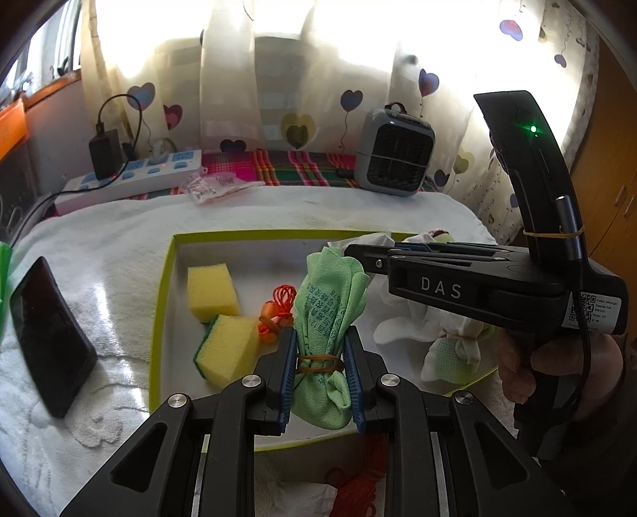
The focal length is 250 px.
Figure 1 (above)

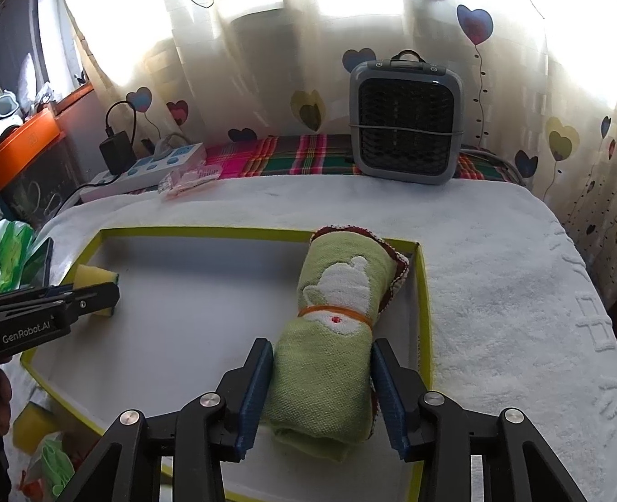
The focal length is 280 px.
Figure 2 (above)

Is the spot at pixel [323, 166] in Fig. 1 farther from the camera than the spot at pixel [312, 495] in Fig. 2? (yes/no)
Yes.

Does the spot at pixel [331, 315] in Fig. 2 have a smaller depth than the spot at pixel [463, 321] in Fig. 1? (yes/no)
Yes.

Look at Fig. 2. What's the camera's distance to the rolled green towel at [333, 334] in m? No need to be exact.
Approximately 0.11 m.

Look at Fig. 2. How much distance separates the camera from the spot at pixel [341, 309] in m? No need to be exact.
Approximately 0.11 m.

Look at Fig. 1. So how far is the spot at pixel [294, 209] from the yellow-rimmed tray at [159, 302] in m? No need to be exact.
Approximately 0.18 m.

